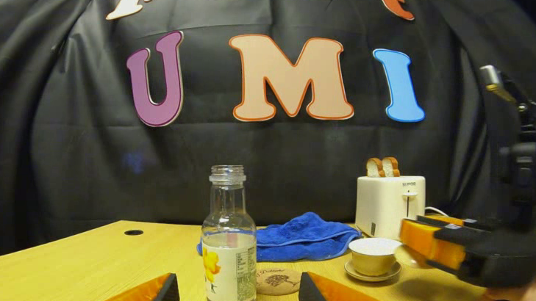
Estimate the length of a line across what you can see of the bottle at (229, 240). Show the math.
Physical size ~ 5.7 cm
Edges: (201, 240), (256, 240)
Apparent size = 256 - 201 = 55 px
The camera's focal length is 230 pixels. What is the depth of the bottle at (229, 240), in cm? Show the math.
Distance = focal length * physical size / apparent size = 230 * 5.7 / 55 = 23.8 cm
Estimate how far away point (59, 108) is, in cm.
65.3
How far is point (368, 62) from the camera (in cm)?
56.8
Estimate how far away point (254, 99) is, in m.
0.606
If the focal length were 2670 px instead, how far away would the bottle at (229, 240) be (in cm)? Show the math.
Distance = focal length * physical size / apparent size = 2670 * 5.7 / 55 = 276.7 cm
